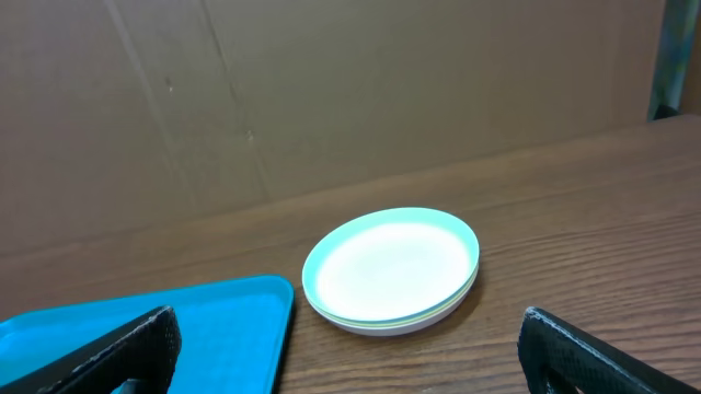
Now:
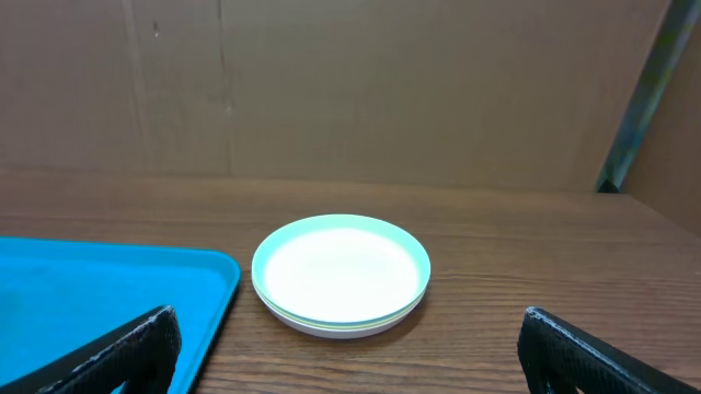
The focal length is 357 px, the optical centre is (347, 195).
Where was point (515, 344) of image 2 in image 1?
[588, 303]
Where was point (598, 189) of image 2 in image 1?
[652, 117]
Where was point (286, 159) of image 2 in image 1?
[315, 171]
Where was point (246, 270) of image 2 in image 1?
[299, 287]
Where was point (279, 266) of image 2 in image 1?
[329, 276]
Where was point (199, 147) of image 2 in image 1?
[233, 181]
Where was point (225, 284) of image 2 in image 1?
[281, 304]
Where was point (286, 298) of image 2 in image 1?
[341, 305]
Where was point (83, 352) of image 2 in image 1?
on the gripper
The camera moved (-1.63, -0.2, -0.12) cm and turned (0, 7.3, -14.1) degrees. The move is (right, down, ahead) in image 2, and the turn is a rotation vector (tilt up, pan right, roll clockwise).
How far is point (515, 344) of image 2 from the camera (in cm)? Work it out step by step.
Match in image 1: (588, 303)
Lens distortion: small
Corrected for the turn = (588, 303) rotated by (0, -7.3, 14.1) degrees = (497, 342)
Disparity in x = 497 - 515 = -18 px
Pixels from centre = 497 - 347 = 150 px
Depth = (focal length * move right - pixels from centre * move ahead) / disparity = (357 * (-1.63) - 150 * (-0.12)) / (-18) = (-581.91 - (-18)) / (-18) = -563.91 / (-18) = 31.3 cm
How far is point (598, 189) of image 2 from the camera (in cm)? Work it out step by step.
Match in image 1: (652, 117)
Lens distortion: small
Corrected for the turn = (652, 117) rotated by (0, -7.3, 14.1) degrees = (589, 189)
Disparity in x = 589 - 598 = -9 px, too small to triangulate
Depth ~ 66.0 cm
